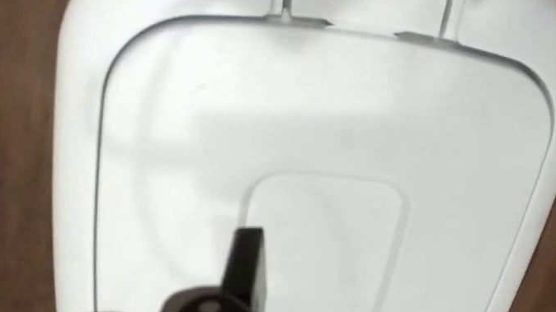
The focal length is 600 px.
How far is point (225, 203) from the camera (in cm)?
35.1
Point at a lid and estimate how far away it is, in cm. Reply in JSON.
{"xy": [352, 140], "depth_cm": 34.4}
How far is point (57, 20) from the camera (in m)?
0.847
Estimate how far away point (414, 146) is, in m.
0.353
